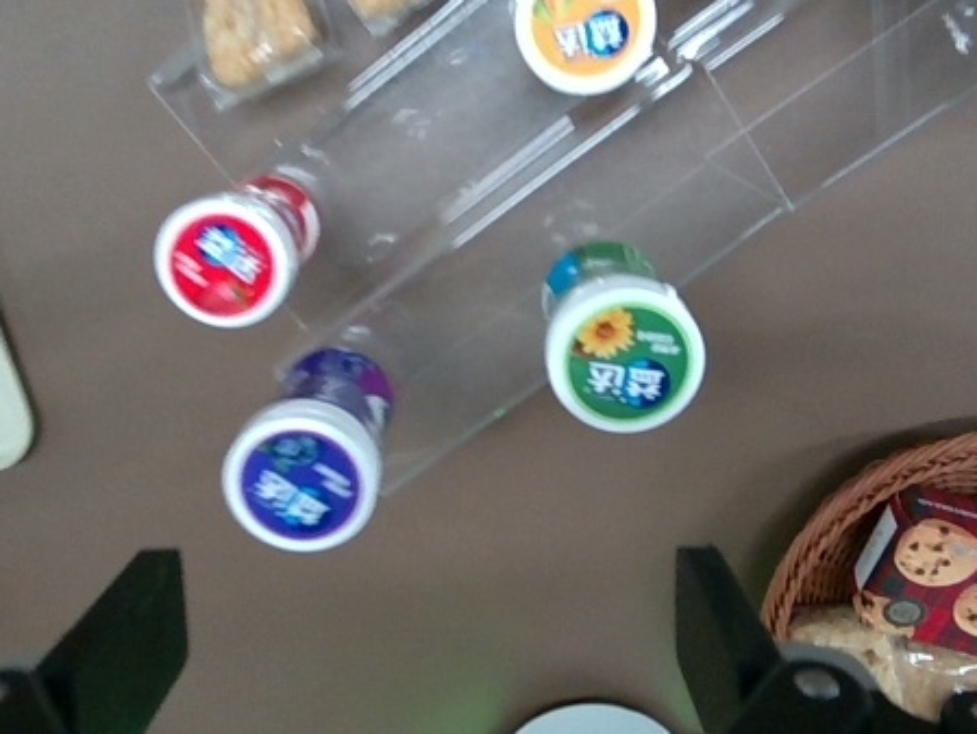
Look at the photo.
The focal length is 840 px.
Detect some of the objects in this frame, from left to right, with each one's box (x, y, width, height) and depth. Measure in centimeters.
- white round lid: [154, 194, 146, 135]; 34.7 cm
- white round lid: [222, 399, 161, 154]; 30.4 cm
- white round lid: [546, 274, 161, 159]; 29.2 cm

